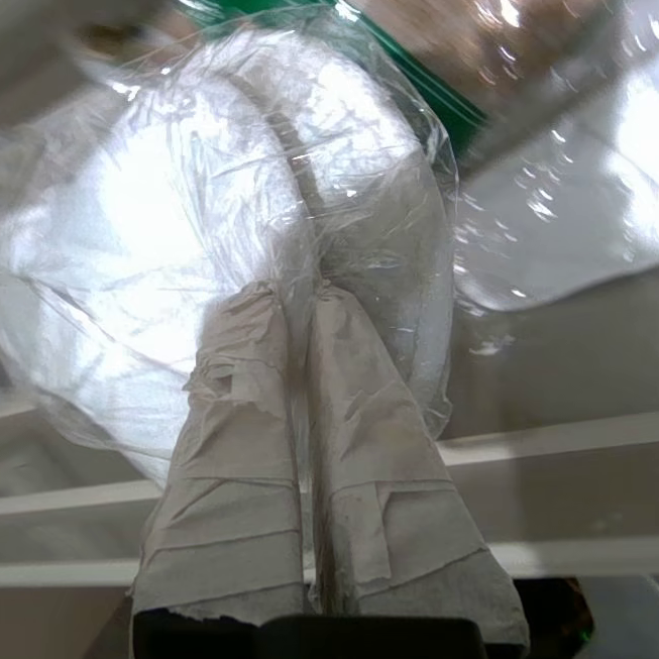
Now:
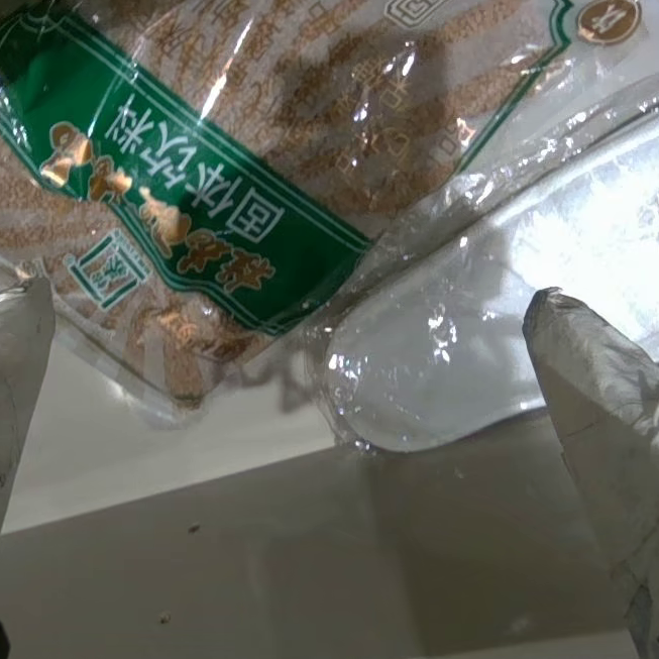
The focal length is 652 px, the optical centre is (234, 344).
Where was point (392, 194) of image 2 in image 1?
[507, 74]
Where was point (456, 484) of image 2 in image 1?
[546, 339]
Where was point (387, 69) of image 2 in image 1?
out of view
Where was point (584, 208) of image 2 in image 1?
out of view
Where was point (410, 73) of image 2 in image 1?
out of view
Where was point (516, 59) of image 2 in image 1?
out of view
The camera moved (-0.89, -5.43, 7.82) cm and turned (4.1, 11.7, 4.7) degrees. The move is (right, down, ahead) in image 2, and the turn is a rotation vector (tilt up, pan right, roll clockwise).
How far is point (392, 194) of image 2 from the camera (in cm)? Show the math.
Same point in image 1: (507, 74)
Lens distortion: small
Corrected for the turn = (507, 74) rotated by (-4.1, -11.7, -4.7) degrees = (337, 126)
Shift in y = 126 − 194 = -68 px
Pixels from centre = 126 − 344 = -218 px
Depth = (focal length × move down − pixels from centre × move ahead) / shift = (652 × (-5.43) − (-218) × 7.82) / (-68) = (-3540.36 − (-1704.76)) / (-68) = -1835.6 / (-68) = 27.0 cm
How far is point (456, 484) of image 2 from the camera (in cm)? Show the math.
Same point in image 1: (546, 339)
Lens distortion: small
Corrected for the turn = (546, 339) rotated by (-4.1, -11.7, -4.7) degrees = (396, 366)
Shift in y = 366 − 484 = -118 px
Pixels from centre = 366 − 344 = 22 px
Depth = (focal length × move down − pixels from centre × move ahead) / shift = (652 × (-5.43) − 22 × 7.82) / (-118) = (-3540.36 − 172.04) / (-118) = -3712.4 / (-118) = 31.5 cm
